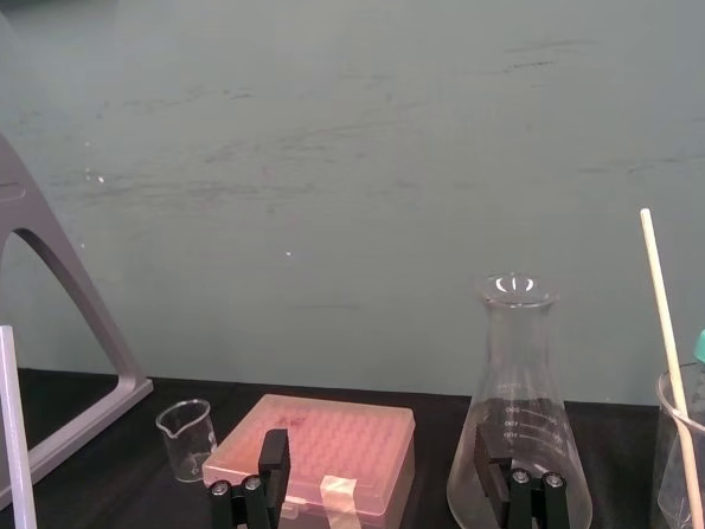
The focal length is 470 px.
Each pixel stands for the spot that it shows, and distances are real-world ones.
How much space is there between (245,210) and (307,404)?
0.432 meters

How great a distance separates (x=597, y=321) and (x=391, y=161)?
342 millimetres

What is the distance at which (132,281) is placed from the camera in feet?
2.666

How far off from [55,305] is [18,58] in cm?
42.7

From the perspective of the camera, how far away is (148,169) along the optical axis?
2.399ft

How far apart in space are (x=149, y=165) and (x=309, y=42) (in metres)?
0.318

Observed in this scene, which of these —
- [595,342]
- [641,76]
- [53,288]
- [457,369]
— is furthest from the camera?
[53,288]

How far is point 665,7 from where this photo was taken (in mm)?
483

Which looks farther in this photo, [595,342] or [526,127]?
[595,342]

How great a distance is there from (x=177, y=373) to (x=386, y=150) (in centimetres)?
55.9

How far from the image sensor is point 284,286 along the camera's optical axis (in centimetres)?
72.7

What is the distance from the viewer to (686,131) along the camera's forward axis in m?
0.510

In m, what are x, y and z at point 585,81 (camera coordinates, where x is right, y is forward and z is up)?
(0.262, 0.524, 0.206)

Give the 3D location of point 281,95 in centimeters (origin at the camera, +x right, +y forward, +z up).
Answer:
(-9.6, 63.3, 22.8)

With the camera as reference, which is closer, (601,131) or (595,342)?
(601,131)

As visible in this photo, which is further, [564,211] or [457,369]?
[457,369]

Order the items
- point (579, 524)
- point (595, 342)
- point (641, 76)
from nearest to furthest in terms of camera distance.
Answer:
point (579, 524)
point (641, 76)
point (595, 342)

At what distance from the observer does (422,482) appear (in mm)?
317

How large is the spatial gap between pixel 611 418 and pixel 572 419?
2.9cm

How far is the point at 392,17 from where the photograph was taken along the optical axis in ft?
1.847

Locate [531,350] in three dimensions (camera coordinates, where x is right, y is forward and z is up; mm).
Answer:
(92, 238, -45)

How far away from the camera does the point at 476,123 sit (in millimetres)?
572

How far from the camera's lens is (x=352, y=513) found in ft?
0.809
